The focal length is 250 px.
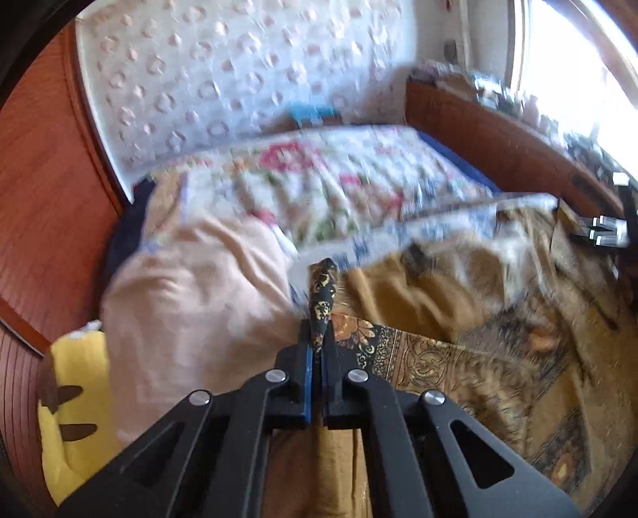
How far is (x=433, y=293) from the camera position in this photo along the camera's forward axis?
173 mm

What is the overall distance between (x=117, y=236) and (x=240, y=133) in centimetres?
131.4

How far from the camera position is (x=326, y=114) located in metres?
1.520

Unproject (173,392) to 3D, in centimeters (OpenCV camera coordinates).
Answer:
(-8.2, 7.3, 10.8)

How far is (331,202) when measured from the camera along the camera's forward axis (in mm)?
700

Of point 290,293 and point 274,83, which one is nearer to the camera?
point 290,293

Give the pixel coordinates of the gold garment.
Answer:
(459, 371)

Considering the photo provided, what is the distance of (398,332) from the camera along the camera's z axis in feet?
0.499

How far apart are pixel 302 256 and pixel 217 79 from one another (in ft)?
5.659

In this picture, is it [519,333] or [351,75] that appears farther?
[351,75]

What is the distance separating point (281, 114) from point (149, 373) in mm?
1875

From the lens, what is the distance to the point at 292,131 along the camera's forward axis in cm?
167.1

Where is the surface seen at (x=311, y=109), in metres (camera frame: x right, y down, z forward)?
(-0.039, -1.122, 1.523)

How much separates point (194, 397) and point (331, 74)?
6.533ft

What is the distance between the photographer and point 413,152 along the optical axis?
0.979 meters

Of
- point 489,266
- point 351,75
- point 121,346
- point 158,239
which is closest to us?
point 121,346

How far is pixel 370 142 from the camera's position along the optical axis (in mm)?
1039

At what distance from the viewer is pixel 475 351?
14.4 cm
